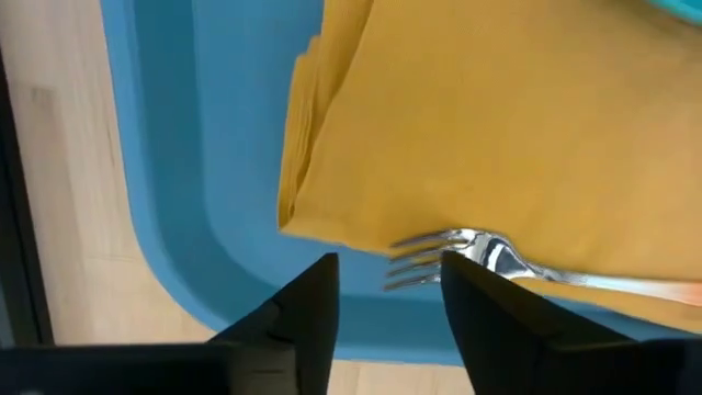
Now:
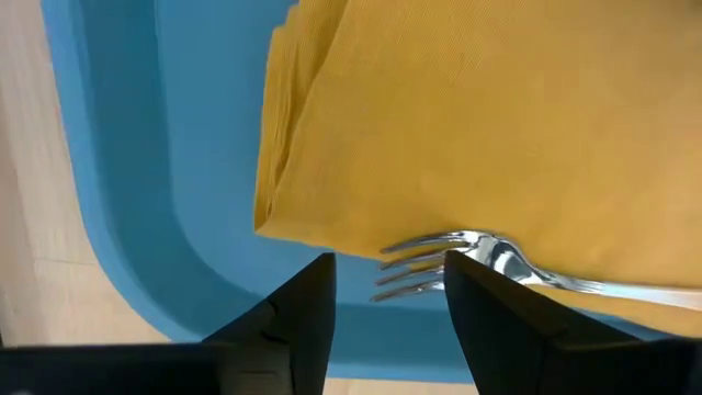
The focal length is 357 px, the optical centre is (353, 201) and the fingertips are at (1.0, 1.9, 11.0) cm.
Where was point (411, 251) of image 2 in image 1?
[416, 247]
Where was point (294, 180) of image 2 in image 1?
[313, 185]
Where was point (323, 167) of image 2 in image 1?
[338, 174]
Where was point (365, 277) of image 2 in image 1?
[375, 269]
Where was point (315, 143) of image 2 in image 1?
[332, 153]
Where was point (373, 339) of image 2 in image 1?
[380, 326]
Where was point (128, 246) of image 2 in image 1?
[170, 243]
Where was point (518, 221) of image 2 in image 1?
[510, 219]
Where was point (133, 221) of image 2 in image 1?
[174, 221]
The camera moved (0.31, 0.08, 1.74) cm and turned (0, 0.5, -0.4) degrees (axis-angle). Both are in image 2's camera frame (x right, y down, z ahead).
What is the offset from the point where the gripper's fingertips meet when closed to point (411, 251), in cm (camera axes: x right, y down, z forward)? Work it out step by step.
Same point in image 1: (416, 247)
Lens distortion: small
With the camera's turn undone = (416, 247) rotated by (0, -0.5, 0.4) degrees = (412, 247)
Shift in y = 247 − 251 = -4 px, too small to triangulate
Estimated depth ≈ 13.2 cm
Right of the camera = (x − centre x) × depth / focal length = (411 − 353) × 13.2 / 357 = 2.1 cm
Down from the camera = (y − centre y) × depth / focal length = (251 − 201) × 13.2 / 357 = 1.8 cm
Offset = (right, down, depth) − fingertips = (2.1, 1.8, 13.2) − (1.0, 1.9, 11.0) = (1.1, -0.1, 2.2) cm
Would the fingertips close on that exact spot? no
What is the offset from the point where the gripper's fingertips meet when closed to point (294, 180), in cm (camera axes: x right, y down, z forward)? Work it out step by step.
Same point in image 1: (313, 185)
Lens distortion: small
With the camera's turn undone = (313, 185) rotated by (0, -0.5, 0.4) degrees = (310, 185)
Shift in x = 310 − 294 = 16 px
Pixels from centre = 310 − 353 = -43 px
Depth = (focal length × move right − pixels from centre × move ahead) / shift = (357 × 0.31 − (-43) × 1.74) / 16 = (110.67 − (-74.82)) / 16 = 185.49 / 16 = 11.6 cm
Right of the camera = (x − centre x) × depth / focal length = (294 − 353) × 11.6 / 357 = -1.9 cm
Down from the camera = (y − centre y) × depth / focal length = (180 − 201) × 11.6 / 357 = -0.7 cm
Offset = (right, down, depth) − fingertips = (-1.9, -0.7, 11.6) − (1.0, 1.9, 11.0) = (-2.9, -2.6, 0.6) cm
Would the fingertips close on that exact spot? no
